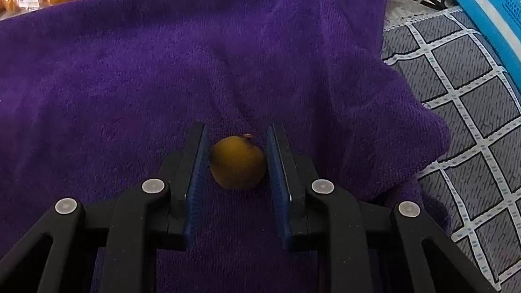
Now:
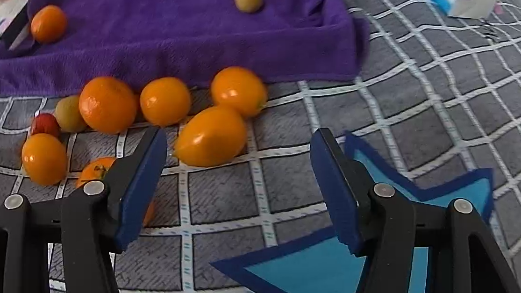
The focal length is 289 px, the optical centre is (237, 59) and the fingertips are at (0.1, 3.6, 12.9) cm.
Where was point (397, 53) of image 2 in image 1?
[480, 267]
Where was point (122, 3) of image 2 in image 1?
[40, 115]
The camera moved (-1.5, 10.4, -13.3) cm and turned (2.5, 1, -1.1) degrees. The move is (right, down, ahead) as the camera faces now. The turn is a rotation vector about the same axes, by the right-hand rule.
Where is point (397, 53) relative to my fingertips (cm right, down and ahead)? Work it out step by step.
In image 1: (480, 267)
Lens distortion: too large to triangulate
Estimated depth ≈ 19.6 cm
Right of the camera ≈ 12.2 cm
Down from the camera ≈ -0.5 cm
Offset = (right, down, depth) − fingertips = (12.2, -0.5, 19.6) − (0.1, 3.6, 12.9) = (12.1, -4.1, 6.7) cm
Would the fingertips close on that exact spot? no
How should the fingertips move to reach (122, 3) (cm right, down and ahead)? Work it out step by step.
In image 1: (40, 115)
Lens distortion: too large to triangulate
Estimated depth ≈ 29.7 cm
Right of the camera ≈ -12.7 cm
Down from the camera ≈ -6.2 cm
Offset = (right, down, depth) − fingertips = (-12.7, -6.2, 29.7) − (0.1, 3.6, 12.9) = (-12.8, -9.8, 16.8) cm
Would the fingertips close on that exact spot? no
